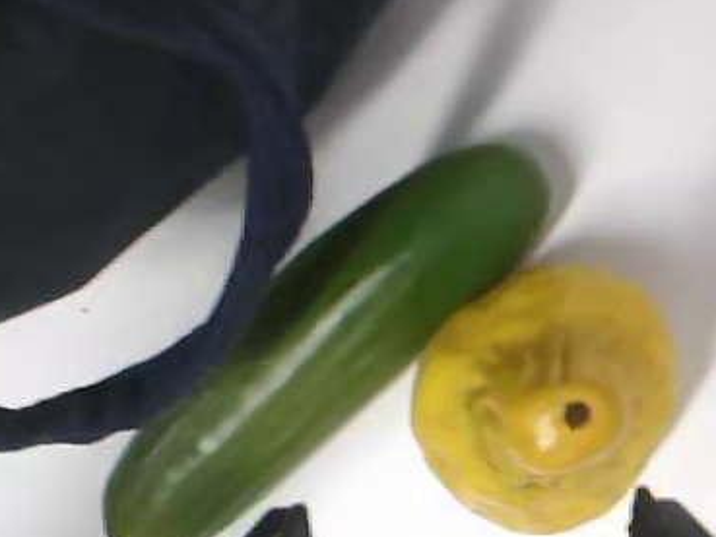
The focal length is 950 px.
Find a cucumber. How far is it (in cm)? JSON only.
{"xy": [361, 299], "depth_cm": 25.9}
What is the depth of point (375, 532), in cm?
31.2
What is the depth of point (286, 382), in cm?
26.8
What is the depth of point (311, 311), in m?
0.264
